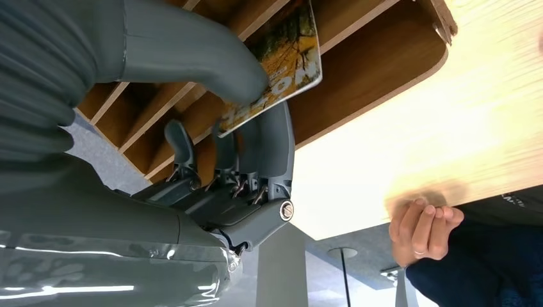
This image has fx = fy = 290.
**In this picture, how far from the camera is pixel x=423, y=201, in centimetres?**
34.8 cm

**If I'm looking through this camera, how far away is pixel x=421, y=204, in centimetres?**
34.5 cm

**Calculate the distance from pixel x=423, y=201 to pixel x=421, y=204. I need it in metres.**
0.006 m

